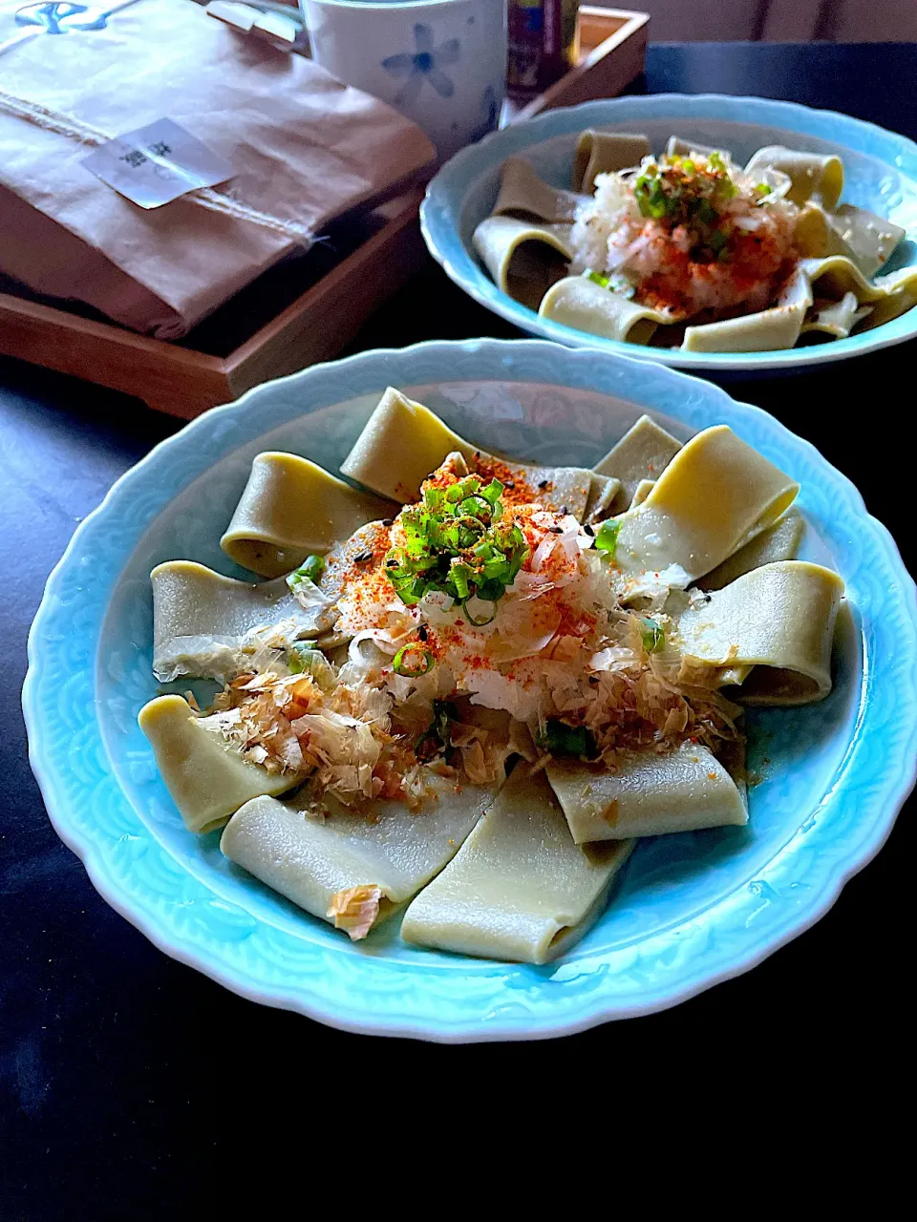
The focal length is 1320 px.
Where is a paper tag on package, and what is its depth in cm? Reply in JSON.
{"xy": [157, 164], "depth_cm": 50.9}
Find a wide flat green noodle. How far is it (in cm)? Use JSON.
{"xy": [352, 846], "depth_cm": 34.8}
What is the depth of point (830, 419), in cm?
48.5
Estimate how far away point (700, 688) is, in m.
0.372
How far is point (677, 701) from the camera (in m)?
0.367
